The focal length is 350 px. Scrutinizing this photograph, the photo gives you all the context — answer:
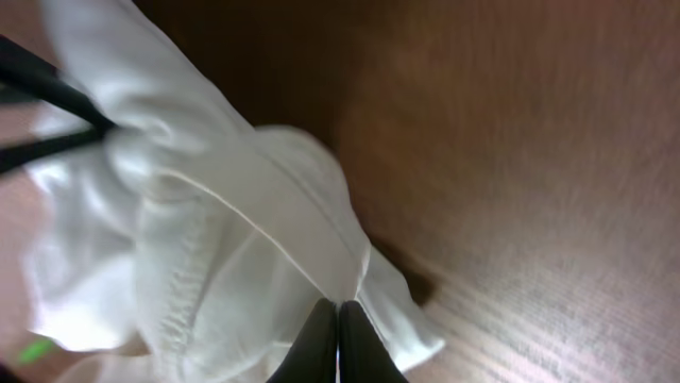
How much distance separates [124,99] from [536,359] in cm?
21.8

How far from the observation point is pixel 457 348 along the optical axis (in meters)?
0.164

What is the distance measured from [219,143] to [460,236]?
0.113m

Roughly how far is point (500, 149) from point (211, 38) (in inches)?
5.32

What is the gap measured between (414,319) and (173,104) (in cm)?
14.6

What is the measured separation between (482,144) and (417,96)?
0.032 metres

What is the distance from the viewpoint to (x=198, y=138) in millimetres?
154

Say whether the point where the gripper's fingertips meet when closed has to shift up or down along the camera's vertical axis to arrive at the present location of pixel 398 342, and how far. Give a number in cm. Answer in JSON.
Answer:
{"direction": "down", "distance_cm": 3.3}

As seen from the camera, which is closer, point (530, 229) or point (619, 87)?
point (619, 87)

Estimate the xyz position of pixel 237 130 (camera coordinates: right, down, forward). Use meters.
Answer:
(-0.044, -0.027, 0.154)

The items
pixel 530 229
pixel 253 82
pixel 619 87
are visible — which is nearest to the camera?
pixel 619 87

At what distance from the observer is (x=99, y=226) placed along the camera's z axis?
19.1 cm

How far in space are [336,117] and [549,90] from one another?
0.081 m

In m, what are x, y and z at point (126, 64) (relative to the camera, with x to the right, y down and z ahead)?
(-0.094, -0.057, 0.153)

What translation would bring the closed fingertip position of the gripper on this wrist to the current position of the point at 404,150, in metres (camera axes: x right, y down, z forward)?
(0.028, -0.051, 0.050)

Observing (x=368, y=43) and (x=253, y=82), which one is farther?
(x=253, y=82)

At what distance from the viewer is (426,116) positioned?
0.138 metres

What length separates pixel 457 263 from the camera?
0.152 m

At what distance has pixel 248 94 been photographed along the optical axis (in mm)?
161

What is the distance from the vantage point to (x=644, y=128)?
11.6cm

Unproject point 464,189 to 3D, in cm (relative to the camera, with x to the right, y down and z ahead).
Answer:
(5.3, 0.0, 14.1)

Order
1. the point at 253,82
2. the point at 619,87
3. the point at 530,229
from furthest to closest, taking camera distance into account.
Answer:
the point at 253,82, the point at 530,229, the point at 619,87

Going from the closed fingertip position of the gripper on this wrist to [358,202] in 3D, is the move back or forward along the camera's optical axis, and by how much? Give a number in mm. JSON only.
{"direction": "forward", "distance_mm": 64}

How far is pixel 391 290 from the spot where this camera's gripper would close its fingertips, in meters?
0.068

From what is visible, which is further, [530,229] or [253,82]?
[253,82]

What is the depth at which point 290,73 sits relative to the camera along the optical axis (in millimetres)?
151

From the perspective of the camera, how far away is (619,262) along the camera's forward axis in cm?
13.0
